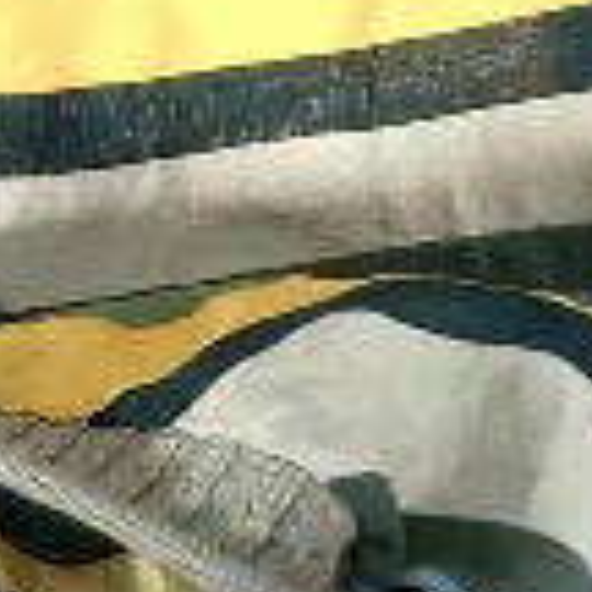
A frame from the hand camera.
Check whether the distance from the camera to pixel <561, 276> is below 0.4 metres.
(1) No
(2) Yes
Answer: (2) Yes
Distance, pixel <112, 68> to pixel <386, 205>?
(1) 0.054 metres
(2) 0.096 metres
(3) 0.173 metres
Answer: (1) 0.054 metres
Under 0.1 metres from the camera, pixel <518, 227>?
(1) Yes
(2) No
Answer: (2) No
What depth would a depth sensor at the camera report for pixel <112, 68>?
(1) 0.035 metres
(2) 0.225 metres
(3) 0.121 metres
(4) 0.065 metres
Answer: (2) 0.225 metres
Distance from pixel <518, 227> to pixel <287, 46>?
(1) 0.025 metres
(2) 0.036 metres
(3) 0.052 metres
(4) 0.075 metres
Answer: (3) 0.052 metres
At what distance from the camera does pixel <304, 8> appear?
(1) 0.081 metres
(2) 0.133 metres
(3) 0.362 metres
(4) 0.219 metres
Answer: (4) 0.219 metres
